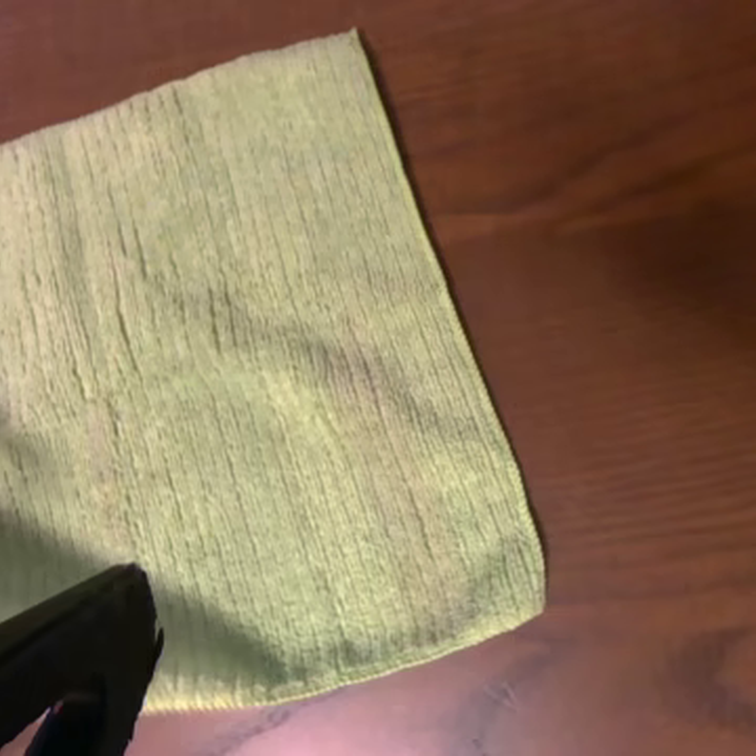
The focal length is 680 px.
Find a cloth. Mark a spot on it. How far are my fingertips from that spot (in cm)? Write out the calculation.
Where the fingertips would meet: at (475, 625), depth ~ 9.5 cm
Cloth: at (158, 379), depth ~ 31.8 cm
Forward = object depth - fingertip depth = 31.8 - 9.5 = 22.3 cm
Right of the fingertips ~ -14.9 cm
Down from the fingertips ~ -3.3 cm
Straight-line distance = sqrt(forward**2 + right**2 + down**2) = sqrt(22.3**2 + (-14.9)**2 + (-3.3)**2) = 27.0 cm
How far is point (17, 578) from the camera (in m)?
0.307
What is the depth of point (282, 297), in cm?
31.8
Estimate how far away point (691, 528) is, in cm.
28.5
